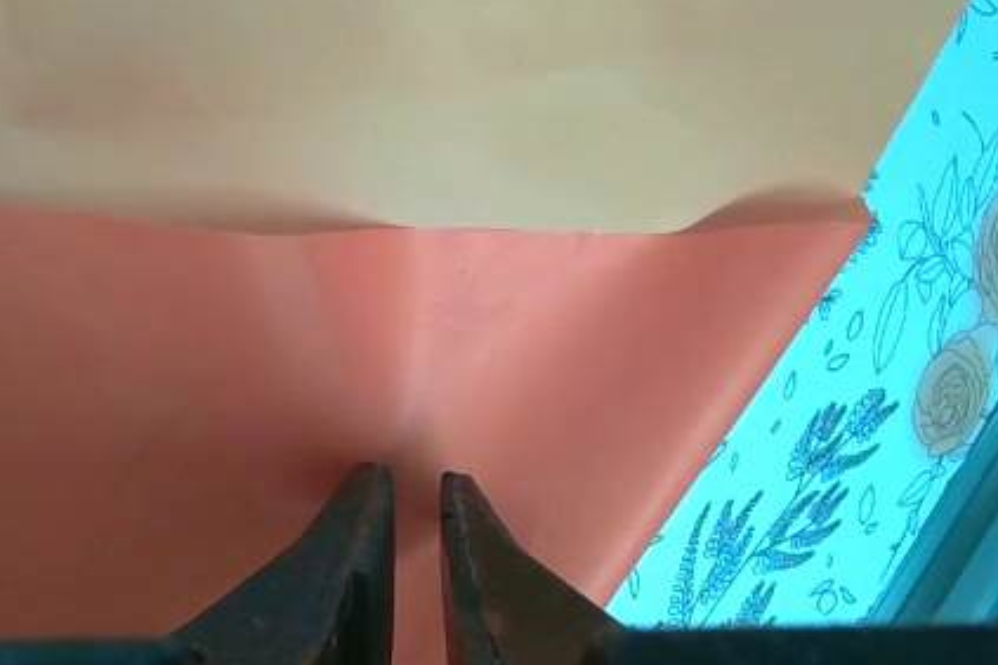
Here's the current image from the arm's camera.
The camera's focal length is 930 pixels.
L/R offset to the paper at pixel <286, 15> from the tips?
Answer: Left: 0.7 in
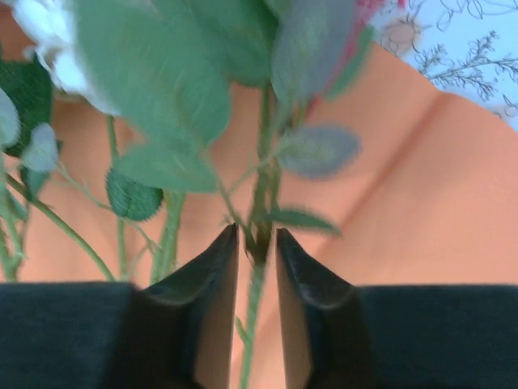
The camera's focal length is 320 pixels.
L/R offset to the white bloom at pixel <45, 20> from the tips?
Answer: Left: 3.7 in
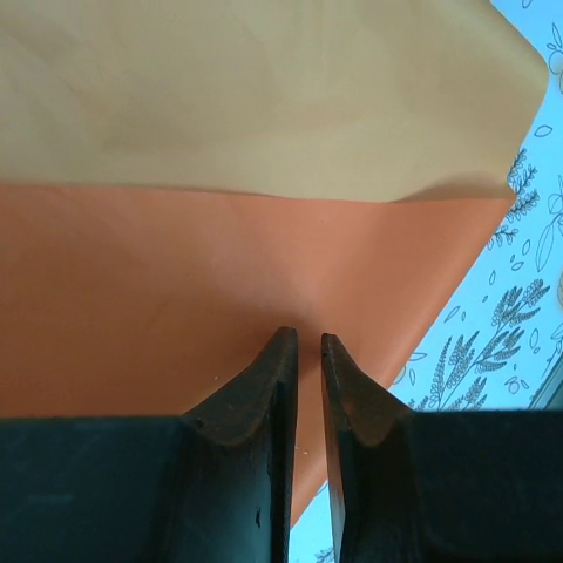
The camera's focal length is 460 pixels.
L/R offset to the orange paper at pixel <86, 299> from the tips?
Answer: Left: 2.4 in
